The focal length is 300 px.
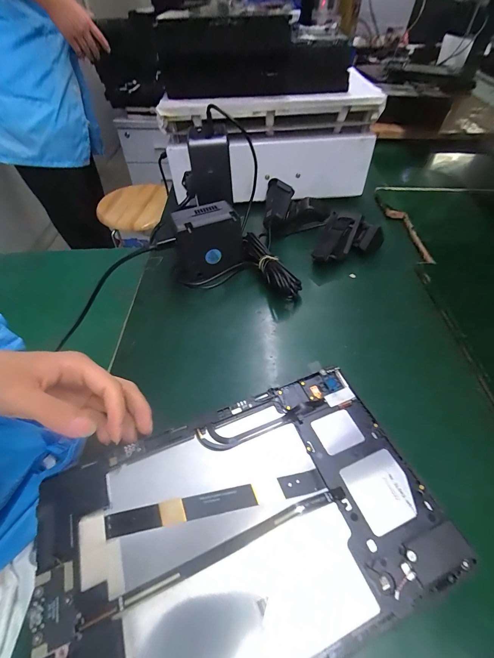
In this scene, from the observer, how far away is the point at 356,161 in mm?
418

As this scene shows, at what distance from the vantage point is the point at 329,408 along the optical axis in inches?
9.33

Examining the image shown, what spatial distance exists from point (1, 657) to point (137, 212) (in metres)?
1.049

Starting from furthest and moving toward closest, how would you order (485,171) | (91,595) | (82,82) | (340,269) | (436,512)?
(82,82)
(485,171)
(340,269)
(436,512)
(91,595)

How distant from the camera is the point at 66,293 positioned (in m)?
0.800

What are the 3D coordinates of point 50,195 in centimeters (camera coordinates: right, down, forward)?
(-64.2, -43.7, 98.3)

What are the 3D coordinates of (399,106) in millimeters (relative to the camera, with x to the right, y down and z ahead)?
(366, -534, 720)

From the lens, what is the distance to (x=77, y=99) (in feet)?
3.214

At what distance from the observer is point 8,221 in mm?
1348

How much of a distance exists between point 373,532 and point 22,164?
1.250 meters

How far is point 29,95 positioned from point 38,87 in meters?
0.032

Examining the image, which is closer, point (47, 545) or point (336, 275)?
point (47, 545)

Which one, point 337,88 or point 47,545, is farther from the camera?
point 337,88

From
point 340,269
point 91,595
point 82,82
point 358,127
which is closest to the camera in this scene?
point 91,595

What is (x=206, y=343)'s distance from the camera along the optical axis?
39.7cm

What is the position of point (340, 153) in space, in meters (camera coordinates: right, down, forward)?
(0.129, -0.243, 0.415)

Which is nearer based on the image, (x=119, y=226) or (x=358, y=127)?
(x=358, y=127)

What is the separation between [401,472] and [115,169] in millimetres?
1723

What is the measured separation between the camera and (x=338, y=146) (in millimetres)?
413

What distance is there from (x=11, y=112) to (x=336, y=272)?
1.077m

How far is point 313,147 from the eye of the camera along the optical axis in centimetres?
41.7

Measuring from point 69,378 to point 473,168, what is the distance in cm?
84.4

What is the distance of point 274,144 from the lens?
431 millimetres
